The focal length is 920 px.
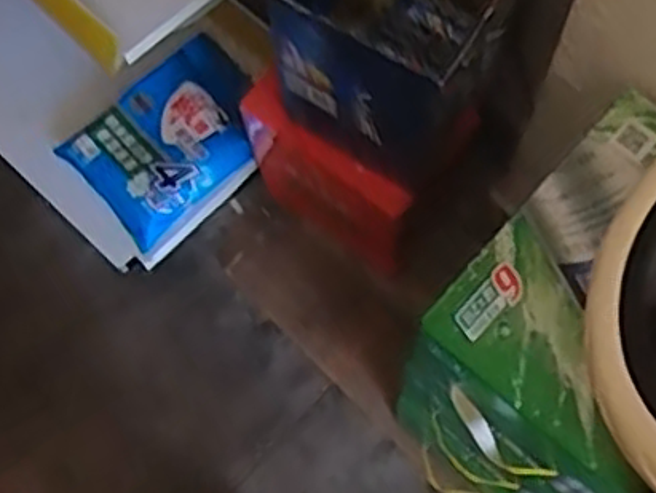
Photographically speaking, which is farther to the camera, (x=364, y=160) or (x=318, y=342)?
(x=318, y=342)

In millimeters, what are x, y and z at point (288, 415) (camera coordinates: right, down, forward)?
(-54, 229, 1243)

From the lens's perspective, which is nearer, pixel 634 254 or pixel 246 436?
pixel 634 254

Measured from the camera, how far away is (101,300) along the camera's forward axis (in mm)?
1283

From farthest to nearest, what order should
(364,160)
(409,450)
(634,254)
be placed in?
(409,450)
(364,160)
(634,254)

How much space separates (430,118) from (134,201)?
427mm

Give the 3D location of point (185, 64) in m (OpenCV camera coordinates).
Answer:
(-0.196, -0.250, 1.260)

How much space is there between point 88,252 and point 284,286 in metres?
0.291

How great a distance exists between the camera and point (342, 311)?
1.245m

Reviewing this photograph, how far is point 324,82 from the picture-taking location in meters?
0.910

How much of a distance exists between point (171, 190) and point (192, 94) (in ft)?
0.465

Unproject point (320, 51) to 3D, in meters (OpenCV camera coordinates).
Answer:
(-0.008, -0.187, 0.879)

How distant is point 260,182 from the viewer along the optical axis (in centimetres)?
134.0

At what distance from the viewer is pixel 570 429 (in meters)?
0.683

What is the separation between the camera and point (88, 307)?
127.9 cm

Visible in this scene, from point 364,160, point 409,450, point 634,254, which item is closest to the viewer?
point 634,254

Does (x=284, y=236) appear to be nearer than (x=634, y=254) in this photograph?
No

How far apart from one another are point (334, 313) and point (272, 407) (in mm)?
153

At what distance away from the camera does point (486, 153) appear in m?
1.158

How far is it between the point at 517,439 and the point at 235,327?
574 millimetres

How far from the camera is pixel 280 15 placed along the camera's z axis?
82.2 centimetres

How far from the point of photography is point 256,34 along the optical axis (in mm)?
1313

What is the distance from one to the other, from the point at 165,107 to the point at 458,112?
1.416ft
